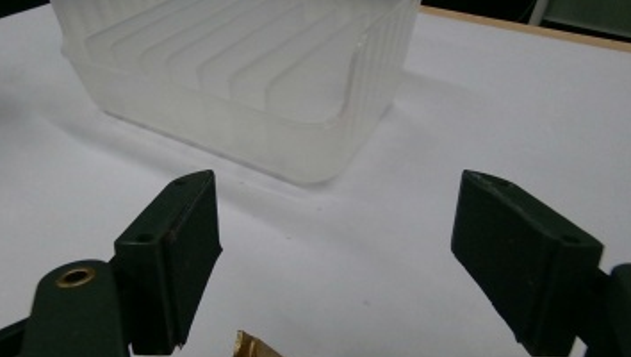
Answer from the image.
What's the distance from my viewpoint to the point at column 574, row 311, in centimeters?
7.0 centimeters
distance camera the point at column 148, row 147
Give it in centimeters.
26.8 centimeters
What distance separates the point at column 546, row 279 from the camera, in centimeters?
7.0 centimeters
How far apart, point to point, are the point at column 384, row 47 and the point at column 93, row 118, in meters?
0.225 meters
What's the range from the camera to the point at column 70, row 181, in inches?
9.6 inches
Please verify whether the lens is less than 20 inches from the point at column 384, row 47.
yes
